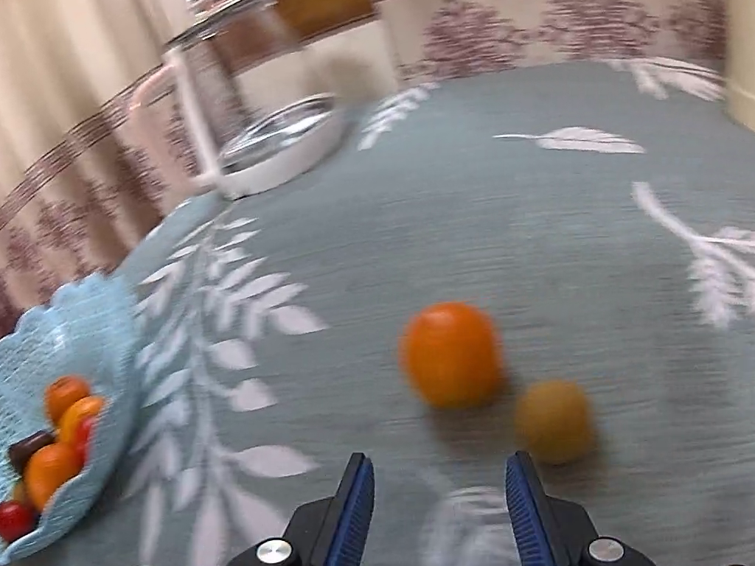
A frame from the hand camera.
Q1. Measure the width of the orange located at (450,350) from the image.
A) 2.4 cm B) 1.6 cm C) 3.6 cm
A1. C)

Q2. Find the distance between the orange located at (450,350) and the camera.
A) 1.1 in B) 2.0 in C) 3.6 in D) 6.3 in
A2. D)

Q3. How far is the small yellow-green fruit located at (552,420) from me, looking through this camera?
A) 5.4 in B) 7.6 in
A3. A)

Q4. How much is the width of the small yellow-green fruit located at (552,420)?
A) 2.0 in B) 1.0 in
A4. B)

